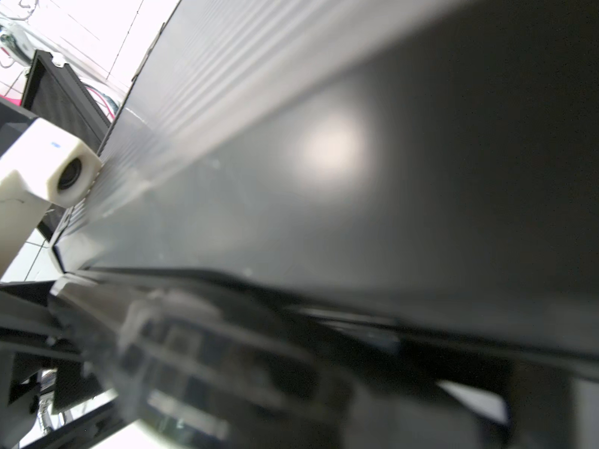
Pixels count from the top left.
Operator: How far does the camera sit from the spot at (26,127)? [inches]
Robot: 4.0 inches.
Operator: What's the depth to the spot at (54,177)? [inches]
Robot: 4.2 inches.
Operator: Camera-to-spot at (63,24) range? [inches]
Robot: 19.0 inches.
Operator: Roughly how far is the spot at (67,154) from the spot at (362,122) in the actual scene? [inches]
Robot: 5.4 inches.
Operator: Say the depth of the spot at (35,203). [inches]
Robot: 4.2 inches.
Operator: Which is more close to camera, the spot at (362,122) or the spot at (67,154)?
Robot: The spot at (362,122).
